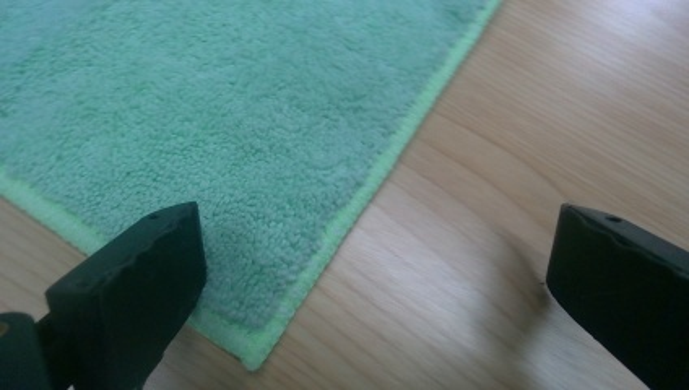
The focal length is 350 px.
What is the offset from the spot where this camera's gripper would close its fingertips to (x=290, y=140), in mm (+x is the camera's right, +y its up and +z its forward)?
(-26, 24, 2)

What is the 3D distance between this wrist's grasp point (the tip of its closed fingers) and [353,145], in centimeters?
2.3

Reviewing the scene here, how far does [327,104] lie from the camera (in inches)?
4.73

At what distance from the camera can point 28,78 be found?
0.120m

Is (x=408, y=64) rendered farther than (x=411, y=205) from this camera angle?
Yes

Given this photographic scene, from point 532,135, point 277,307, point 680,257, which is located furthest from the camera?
point 532,135

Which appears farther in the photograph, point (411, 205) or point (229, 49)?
point (229, 49)

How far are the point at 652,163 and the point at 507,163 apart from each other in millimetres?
49

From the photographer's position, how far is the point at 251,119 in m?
0.117

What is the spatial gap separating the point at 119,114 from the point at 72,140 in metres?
0.016

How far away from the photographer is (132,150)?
0.111 meters

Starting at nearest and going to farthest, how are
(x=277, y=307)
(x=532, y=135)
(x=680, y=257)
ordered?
(x=680, y=257) → (x=277, y=307) → (x=532, y=135)

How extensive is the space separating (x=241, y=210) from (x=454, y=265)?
64mm

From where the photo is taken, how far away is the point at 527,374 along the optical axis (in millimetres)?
91

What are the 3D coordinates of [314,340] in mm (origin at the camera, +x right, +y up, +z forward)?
(-8, -38, 92)

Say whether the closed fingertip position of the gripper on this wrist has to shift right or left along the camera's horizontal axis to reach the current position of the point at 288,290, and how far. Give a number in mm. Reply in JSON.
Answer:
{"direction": "left", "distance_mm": 24}

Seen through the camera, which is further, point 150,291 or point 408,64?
point 408,64

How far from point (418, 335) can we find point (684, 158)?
109 mm

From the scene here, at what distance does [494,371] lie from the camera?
91mm

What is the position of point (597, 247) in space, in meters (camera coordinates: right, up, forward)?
(0.051, -0.011, 0.070)

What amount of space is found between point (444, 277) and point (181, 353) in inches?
2.86

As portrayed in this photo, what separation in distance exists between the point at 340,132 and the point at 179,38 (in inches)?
2.80

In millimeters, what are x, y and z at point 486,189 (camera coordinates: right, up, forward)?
(45, 2, 110)

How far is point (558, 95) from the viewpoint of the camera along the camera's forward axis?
0.126m

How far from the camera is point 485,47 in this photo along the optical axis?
0.133m

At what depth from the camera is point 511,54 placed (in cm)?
13.2

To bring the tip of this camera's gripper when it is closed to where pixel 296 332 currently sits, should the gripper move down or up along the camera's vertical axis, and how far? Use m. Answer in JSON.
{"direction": "down", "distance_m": 0.030}
